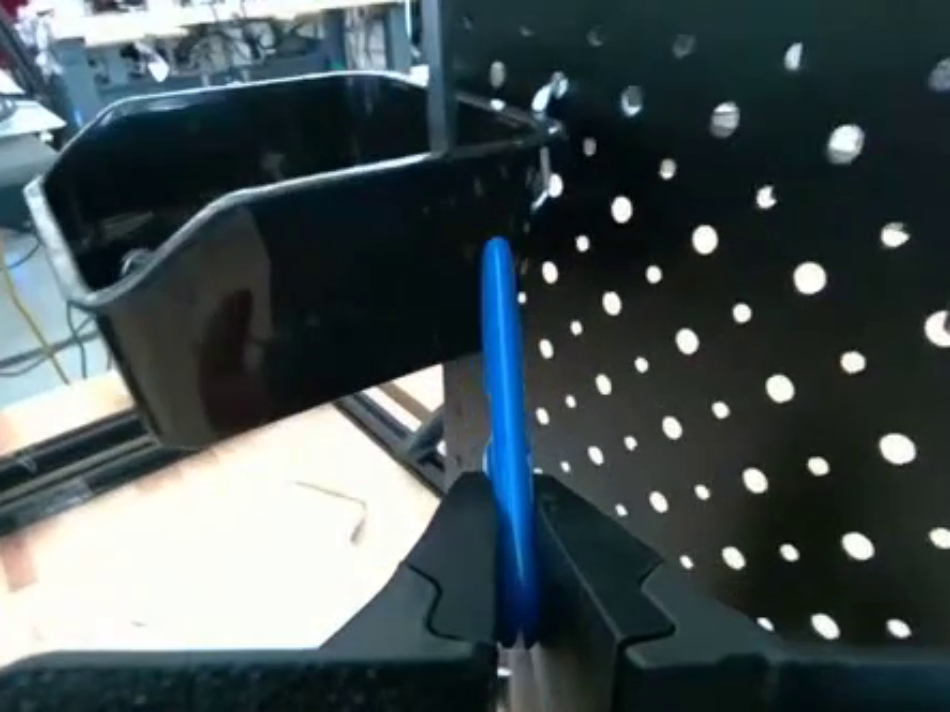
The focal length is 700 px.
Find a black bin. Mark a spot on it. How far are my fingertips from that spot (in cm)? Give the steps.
Where the fingertips would meet: at (515, 508), depth ~ 10.9 cm
Black bin: at (264, 232), depth ~ 12.9 cm
Forward = object depth - fingertip depth = 12.9 - 10.9 = 2.0 cm
Right of the fingertips ~ -4.5 cm
Down from the fingertips ~ -4.8 cm
Distance = sqrt(forward**2 + right**2 + down**2) = sqrt(2.0**2 + (-4.5)**2 + (-4.8)**2) = 6.9 cm
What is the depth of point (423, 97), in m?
0.200
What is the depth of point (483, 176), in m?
0.151
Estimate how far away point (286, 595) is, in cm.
42.2
